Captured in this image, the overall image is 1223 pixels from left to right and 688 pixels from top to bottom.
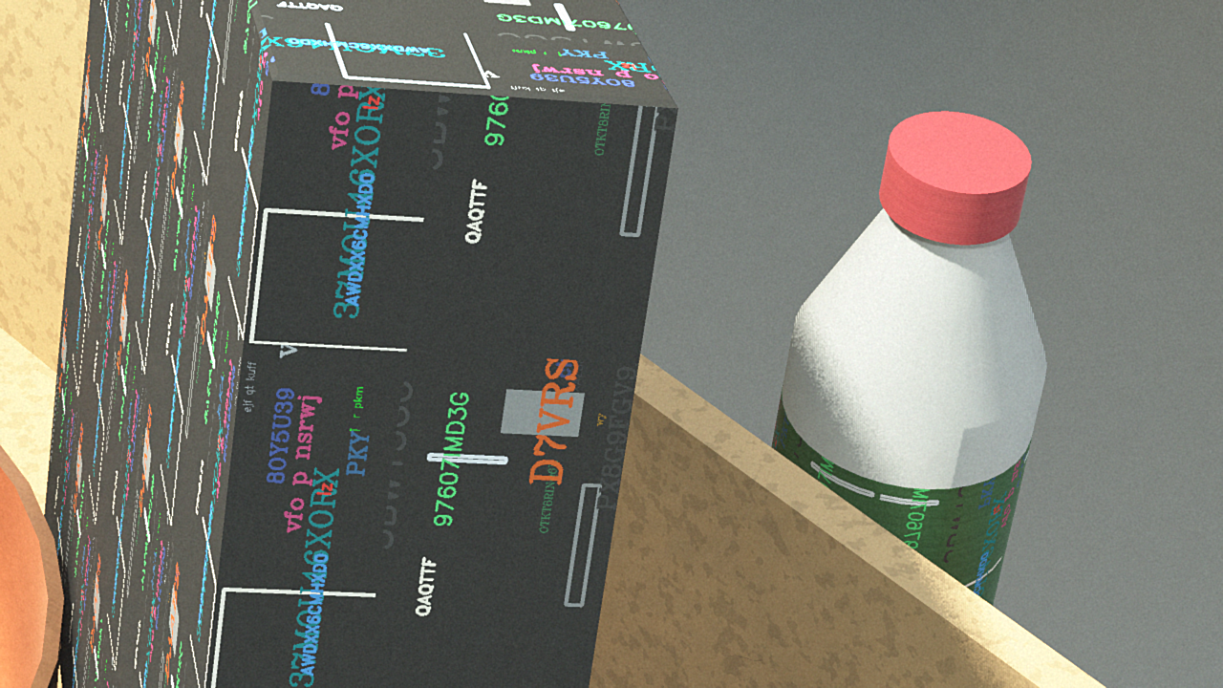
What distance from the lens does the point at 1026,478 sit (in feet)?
7.992

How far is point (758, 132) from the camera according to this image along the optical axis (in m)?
2.719

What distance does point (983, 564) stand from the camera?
2.724 ft

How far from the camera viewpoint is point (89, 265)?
0.730 m

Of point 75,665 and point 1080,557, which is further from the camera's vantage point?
point 1080,557

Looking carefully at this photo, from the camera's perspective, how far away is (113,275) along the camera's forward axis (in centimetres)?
68.1

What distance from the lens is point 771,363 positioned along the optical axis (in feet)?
8.209

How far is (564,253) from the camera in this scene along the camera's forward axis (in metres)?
0.500

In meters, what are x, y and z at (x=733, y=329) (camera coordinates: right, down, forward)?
(0.081, -0.010, 2.527)

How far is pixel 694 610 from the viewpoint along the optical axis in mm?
802

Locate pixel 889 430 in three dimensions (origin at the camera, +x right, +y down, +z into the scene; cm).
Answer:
(5.9, 1.8, 79.8)

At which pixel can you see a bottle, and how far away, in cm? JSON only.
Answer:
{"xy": [926, 353], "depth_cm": 79.3}

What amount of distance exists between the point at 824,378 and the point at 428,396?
1.004 feet

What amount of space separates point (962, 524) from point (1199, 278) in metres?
1.853

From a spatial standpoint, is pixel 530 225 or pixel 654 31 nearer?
pixel 530 225

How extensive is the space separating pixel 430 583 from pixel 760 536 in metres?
0.266

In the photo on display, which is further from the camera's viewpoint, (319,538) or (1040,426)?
(1040,426)

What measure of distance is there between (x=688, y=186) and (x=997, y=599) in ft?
1.492
